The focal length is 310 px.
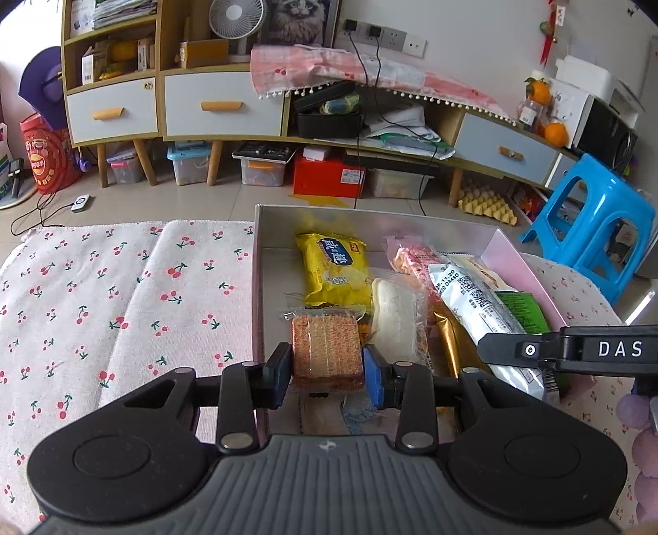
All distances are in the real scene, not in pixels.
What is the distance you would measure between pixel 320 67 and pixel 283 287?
0.742 m

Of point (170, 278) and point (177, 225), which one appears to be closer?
point (170, 278)

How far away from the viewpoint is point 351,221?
10.18 inches

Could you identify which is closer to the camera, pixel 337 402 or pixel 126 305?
pixel 337 402

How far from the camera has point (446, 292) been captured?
0.655 feet

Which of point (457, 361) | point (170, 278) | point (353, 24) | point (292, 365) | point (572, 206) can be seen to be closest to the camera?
point (292, 365)

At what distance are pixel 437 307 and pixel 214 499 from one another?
20.2 cm

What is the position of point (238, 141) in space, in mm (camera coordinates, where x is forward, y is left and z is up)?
(892, 284, 446)

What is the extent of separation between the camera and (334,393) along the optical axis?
0.504ft

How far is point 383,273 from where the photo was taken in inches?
8.79

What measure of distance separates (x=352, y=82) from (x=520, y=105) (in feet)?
2.173

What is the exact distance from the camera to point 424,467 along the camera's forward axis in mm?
51

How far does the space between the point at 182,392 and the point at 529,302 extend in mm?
244

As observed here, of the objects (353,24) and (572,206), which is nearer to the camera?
(353,24)

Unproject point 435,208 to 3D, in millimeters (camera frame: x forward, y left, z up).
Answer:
(1043, -398, 260)

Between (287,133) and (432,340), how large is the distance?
806 millimetres

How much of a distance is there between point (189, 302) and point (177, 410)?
0.526 ft

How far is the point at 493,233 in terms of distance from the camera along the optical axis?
29.4 cm

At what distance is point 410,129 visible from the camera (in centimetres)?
84.7

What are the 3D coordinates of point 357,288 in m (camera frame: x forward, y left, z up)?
(0.210, -0.022, -0.006)

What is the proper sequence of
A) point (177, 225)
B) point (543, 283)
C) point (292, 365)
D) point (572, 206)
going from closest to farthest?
point (292, 365)
point (177, 225)
point (543, 283)
point (572, 206)

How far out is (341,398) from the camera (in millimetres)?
152

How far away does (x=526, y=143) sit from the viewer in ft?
2.762
